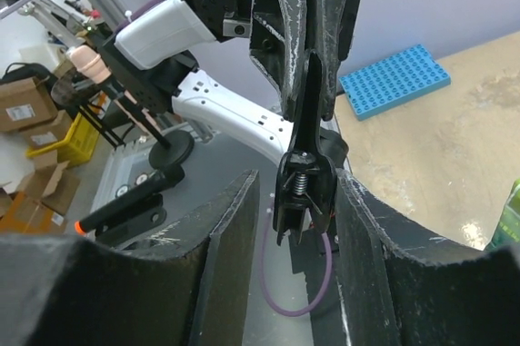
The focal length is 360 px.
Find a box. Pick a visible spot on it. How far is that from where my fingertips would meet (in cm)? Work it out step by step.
Where the fingertips would meet: at (294, 176), depth ≈ 14.9 cm
Box: at (27, 105), depth ≈ 219.1 cm
Ahead = object depth − fingertip depth = 219.1 − 14.9 = 204.2 cm
Right of the fingertips ≈ -167.6 cm
Down from the fingertips ≈ -19.0 cm
Total distance = √(ahead² + right² + down²) = √(204.2² + (-167.6)² + (-19.0)²) = 264.9 cm
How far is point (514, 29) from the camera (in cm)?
76.1
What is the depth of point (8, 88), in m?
2.13
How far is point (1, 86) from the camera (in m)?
2.13
